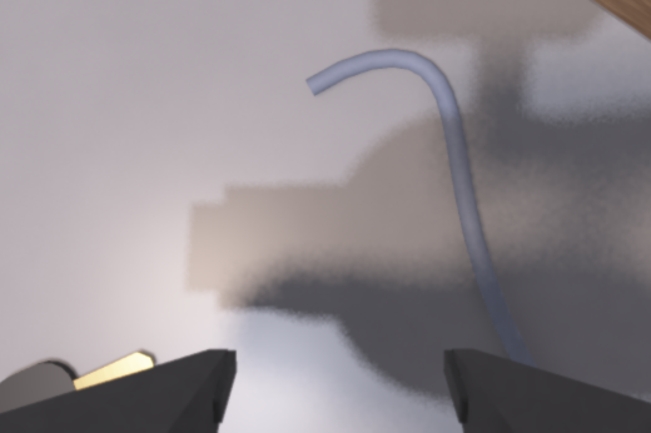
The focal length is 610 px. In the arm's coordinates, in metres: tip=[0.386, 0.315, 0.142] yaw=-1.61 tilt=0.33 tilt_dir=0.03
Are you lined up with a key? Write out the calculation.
Key: pixel (56, 382)
Spot straight below the gripper: (344, 312)
Error right in the picture ≈ -0.087 m
Error up in the picture ≈ -0.020 m
Picture right, in the arm's axes = (cos(yaw), sin(yaw)) = (cos(-1.61), sin(-1.61)) = (-0.039, -0.999)
Picture up, in the arm's axes = (-sin(yaw), cos(yaw)) = (0.999, -0.039)
Move = error right × picture right + error up × picture up = -0.087 × (-0.039, -0.999) + (-0.020) × (0.999, -0.039) = (-0.017, 0.088) m
Target = tip + move = (0.386, 0.315) + (-0.017, 0.088) = (0.369, 0.403) m
Length of the move = √((-0.017)² + 0.088²) = 0.090 m
Lined up (within 0.02 m)? 0.090 ≥ 0.02, so no
